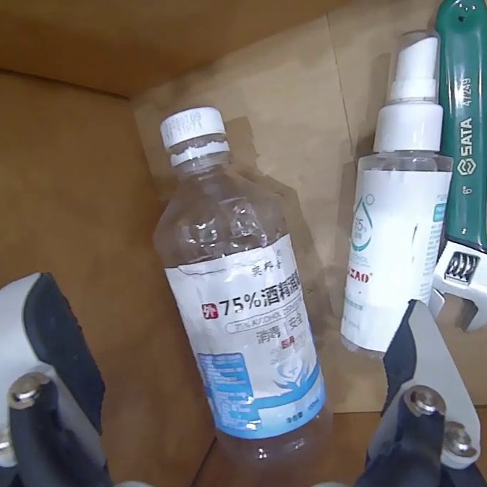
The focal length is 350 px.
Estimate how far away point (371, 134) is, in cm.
17.1
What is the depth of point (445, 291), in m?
0.176
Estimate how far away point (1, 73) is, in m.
0.135
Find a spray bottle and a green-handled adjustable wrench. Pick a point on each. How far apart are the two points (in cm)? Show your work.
Spray bottle: at (402, 184), depth ≈ 14.4 cm
Green-handled adjustable wrench: at (467, 274), depth ≈ 16.4 cm
Difference in the image plane ≈ 5.6 cm
Depth difference = 16.4 - 14.4 = 2.0 cm
Distance = √(difference in the image plane² + depth difference²) = √(5.6² + 2.0²) = 5.9 cm
